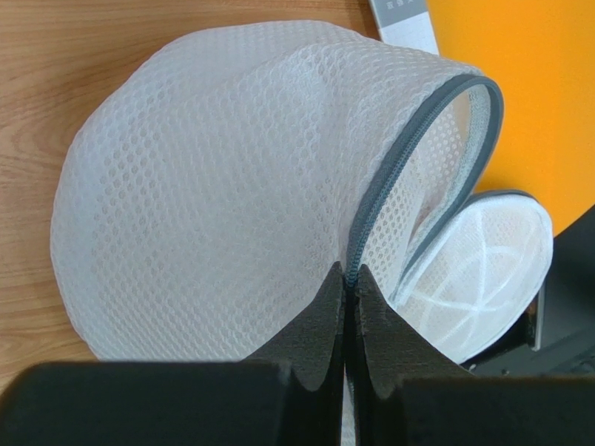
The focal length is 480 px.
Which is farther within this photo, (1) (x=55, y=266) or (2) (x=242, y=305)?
(1) (x=55, y=266)

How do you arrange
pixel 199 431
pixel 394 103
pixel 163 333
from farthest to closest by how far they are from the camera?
pixel 163 333 > pixel 394 103 > pixel 199 431

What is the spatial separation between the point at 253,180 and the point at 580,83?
0.297m

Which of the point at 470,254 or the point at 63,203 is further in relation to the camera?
the point at 470,254

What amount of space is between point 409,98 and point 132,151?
100 millimetres

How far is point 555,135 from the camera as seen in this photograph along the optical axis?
13.01 inches

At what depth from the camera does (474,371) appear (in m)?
0.364

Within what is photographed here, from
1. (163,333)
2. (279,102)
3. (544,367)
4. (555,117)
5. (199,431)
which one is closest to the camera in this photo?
(199,431)

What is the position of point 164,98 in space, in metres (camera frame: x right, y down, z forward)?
(-0.047, -0.045, 0.177)

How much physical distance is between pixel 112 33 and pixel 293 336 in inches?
7.15

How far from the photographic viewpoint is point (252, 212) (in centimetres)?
16.4

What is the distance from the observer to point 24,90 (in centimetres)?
20.8

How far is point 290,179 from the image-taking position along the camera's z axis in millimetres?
157

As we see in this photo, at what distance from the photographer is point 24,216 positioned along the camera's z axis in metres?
0.217

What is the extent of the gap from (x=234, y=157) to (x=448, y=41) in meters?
0.176

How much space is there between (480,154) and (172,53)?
0.126 meters

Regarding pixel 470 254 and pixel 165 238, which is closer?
pixel 165 238

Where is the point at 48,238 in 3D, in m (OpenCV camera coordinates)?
(-0.108, 0.007, 0.223)

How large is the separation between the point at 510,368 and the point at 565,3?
0.933 feet

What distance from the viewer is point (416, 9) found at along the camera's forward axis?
10.15 inches

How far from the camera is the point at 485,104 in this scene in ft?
0.560

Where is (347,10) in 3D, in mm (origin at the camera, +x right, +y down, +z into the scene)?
(28, -118, 262)

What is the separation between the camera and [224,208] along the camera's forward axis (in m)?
0.169
